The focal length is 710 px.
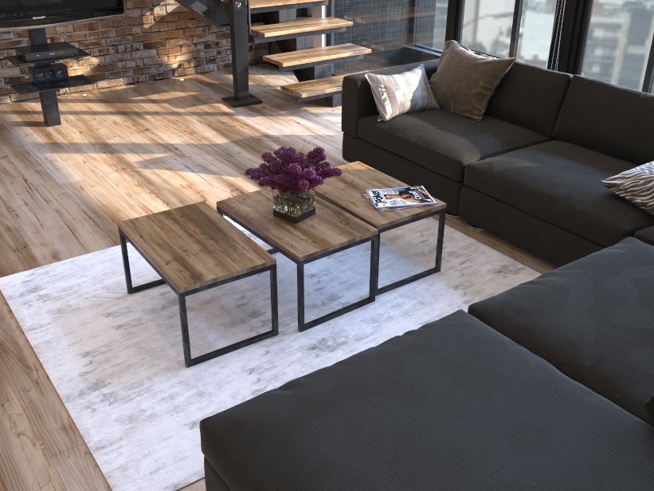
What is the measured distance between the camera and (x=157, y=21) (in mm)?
6219

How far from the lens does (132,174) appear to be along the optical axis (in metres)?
4.40

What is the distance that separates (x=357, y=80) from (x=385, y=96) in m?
0.20

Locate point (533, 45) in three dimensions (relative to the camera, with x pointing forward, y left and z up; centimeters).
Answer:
(468, -137, 133)

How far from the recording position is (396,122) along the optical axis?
415 centimetres

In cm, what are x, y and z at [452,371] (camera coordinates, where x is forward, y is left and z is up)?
(207, -37, -37)

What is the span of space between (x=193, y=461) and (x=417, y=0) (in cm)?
424

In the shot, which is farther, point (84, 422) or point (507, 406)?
point (84, 422)

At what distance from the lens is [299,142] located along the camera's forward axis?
4.95 meters

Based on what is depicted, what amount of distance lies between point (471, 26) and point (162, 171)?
243cm

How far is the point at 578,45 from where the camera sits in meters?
4.38

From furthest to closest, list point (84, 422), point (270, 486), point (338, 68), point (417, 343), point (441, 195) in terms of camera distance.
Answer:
point (338, 68)
point (441, 195)
point (84, 422)
point (417, 343)
point (270, 486)

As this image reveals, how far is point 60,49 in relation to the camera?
4806 mm

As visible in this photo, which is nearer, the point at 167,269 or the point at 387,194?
the point at 167,269

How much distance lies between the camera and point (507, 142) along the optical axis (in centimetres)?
391

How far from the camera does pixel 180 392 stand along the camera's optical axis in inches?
100

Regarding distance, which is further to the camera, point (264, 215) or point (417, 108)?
point (417, 108)

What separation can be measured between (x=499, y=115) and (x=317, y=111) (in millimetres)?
1753

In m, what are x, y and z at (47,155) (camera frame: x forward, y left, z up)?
(4.70, 1.87, 0.61)

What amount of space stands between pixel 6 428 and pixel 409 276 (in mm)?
1784

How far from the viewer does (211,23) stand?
6067mm

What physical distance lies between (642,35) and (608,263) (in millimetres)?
2039

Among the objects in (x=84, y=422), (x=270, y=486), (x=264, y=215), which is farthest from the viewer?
(x=264, y=215)
